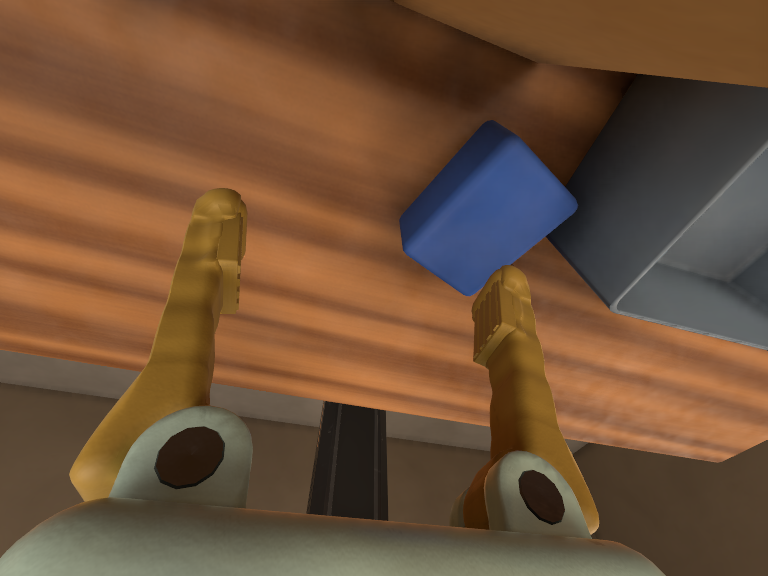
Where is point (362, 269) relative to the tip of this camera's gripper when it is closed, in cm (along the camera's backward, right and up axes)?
(-8.8, -1.0, 0.0)

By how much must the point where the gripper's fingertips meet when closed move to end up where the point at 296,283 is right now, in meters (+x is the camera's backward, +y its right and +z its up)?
(-0.094, -0.059, -0.009)

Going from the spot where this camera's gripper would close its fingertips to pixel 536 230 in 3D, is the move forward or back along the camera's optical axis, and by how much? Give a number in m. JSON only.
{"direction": "forward", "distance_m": 0.024}

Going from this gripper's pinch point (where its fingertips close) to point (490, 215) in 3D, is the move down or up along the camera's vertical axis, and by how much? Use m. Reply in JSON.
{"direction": "up", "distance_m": 0.023}

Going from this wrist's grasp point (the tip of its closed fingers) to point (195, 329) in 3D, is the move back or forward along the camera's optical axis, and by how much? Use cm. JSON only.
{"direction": "back", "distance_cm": 6.5}

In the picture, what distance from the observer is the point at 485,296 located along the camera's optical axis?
0.14 meters

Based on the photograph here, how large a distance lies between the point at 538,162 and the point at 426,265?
2.77 inches

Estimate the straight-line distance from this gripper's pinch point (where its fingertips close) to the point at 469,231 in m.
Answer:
0.06

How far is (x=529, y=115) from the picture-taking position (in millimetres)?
166

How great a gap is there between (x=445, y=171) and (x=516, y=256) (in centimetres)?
6.0

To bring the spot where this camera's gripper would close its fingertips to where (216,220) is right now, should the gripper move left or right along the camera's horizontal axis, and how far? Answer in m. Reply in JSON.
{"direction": "left", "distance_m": 0.050}

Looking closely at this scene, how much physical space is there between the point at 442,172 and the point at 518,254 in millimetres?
61

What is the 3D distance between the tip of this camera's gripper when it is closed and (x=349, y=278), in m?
0.10

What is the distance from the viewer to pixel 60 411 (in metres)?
1.41

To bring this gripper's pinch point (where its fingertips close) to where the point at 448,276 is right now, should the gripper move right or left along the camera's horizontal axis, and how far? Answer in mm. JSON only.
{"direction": "right", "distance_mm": 41}

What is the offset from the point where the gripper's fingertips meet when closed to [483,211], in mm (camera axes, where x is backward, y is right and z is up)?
(-18, 53, 24)

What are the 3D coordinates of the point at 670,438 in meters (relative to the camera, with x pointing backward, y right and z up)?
(-0.379, 0.343, -0.180)

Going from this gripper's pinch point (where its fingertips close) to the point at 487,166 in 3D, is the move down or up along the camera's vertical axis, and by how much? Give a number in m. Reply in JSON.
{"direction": "up", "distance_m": 0.041}

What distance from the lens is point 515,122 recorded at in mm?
167

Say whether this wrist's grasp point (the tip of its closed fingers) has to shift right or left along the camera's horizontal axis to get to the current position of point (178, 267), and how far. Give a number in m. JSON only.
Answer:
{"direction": "left", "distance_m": 0.049}
